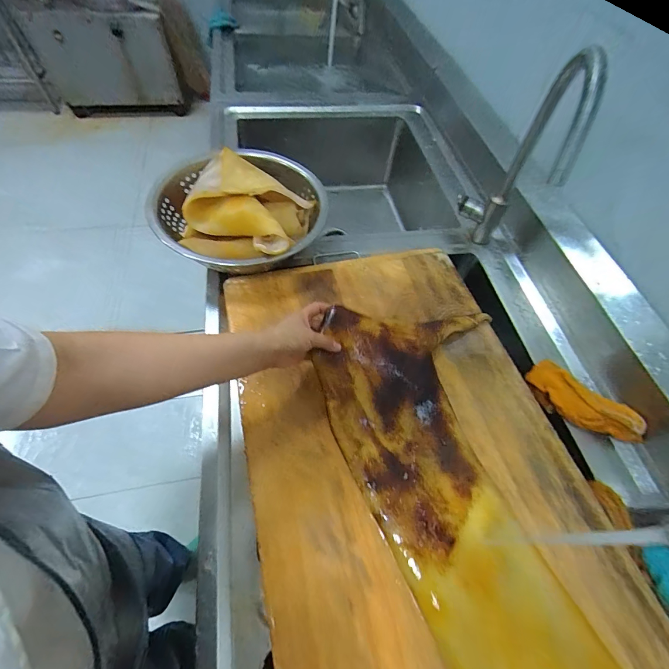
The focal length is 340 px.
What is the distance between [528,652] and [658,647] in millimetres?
161

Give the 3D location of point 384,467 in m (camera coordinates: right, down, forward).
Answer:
(0.067, 0.179, 0.459)

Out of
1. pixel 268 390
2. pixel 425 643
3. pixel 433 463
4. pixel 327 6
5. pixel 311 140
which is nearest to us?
pixel 425 643

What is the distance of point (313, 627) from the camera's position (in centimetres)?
37.3

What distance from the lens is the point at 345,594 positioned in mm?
389

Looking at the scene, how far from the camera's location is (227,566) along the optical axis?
1.378 ft

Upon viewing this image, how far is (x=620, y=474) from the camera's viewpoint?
0.519 meters

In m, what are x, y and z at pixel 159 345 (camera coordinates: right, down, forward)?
(-0.186, 0.012, 0.361)

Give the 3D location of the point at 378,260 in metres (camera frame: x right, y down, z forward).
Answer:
(0.088, -0.150, 0.686)

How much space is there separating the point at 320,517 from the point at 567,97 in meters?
0.701

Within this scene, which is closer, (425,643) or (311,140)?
(425,643)

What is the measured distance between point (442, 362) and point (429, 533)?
0.249m

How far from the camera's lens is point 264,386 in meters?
0.526

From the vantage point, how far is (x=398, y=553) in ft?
1.343

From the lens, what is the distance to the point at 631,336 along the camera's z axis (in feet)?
1.703

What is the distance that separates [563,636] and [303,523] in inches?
12.05

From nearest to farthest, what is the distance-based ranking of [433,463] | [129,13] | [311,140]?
[433,463], [311,140], [129,13]

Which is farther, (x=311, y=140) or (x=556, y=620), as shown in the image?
(x=311, y=140)

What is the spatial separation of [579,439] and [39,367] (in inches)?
27.73

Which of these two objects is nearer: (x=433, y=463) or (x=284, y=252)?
(x=433, y=463)

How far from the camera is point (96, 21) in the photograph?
1.954 m

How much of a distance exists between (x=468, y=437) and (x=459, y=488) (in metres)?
0.076

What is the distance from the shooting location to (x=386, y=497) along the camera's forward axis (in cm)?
44.1
